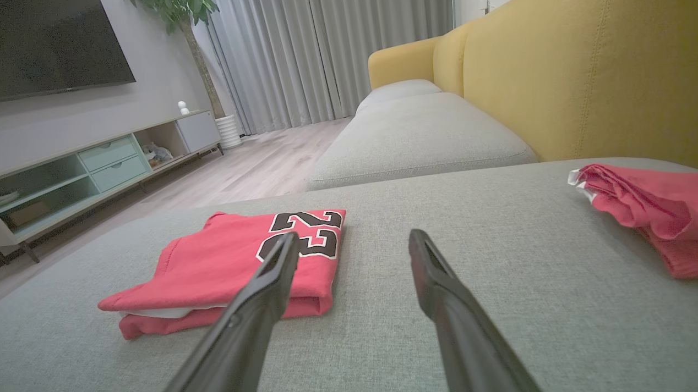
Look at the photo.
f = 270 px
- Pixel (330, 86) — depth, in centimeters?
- Estimated at 363.0 centimeters.
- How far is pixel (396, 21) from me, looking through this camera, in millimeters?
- 3202 millimeters.
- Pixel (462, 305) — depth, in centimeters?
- It's 6.9 centimeters away.
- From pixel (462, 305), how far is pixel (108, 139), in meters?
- Somewhere around 2.515 meters.
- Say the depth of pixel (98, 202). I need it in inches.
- 68.9 inches or so.
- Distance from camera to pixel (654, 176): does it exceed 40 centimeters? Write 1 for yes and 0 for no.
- 0
